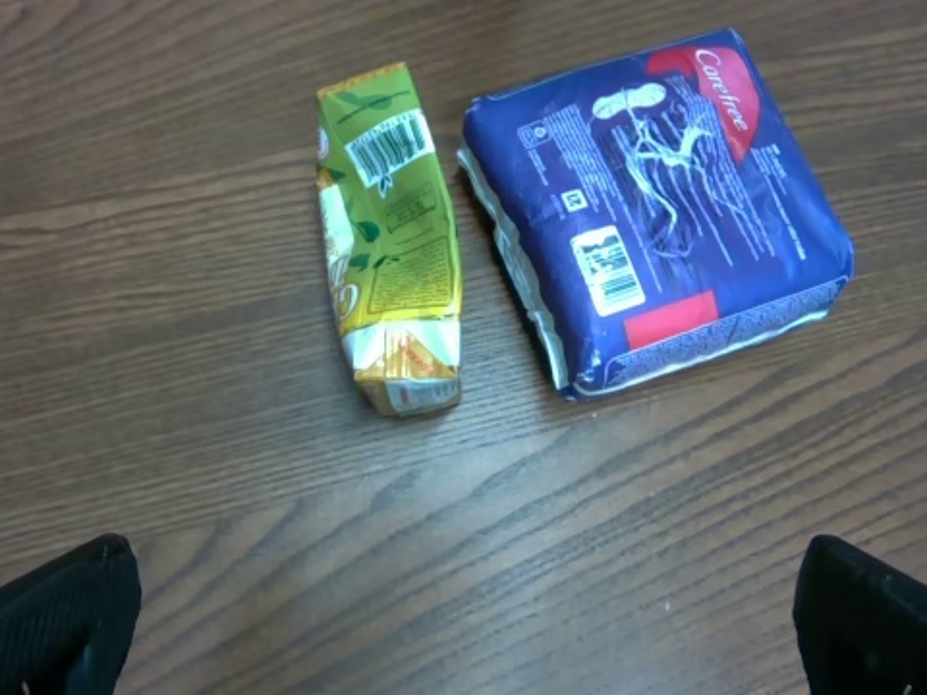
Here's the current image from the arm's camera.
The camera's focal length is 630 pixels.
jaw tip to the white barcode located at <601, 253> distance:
6.6 inches.
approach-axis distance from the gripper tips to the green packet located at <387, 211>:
6.6 inches.
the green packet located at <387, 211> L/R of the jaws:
Left.
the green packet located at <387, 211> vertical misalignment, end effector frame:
Up: 0.6 inches.
